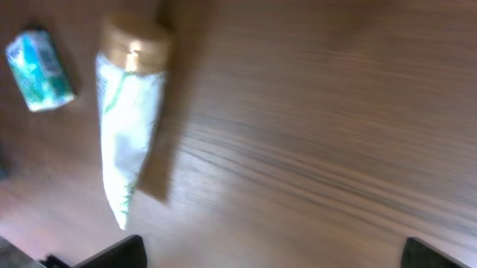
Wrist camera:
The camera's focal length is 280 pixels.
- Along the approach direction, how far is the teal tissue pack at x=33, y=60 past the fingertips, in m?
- about 0.244 m
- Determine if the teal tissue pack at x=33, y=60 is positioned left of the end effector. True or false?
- true
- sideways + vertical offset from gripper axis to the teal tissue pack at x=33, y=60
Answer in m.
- left: 0.267 m, up: 0.033 m
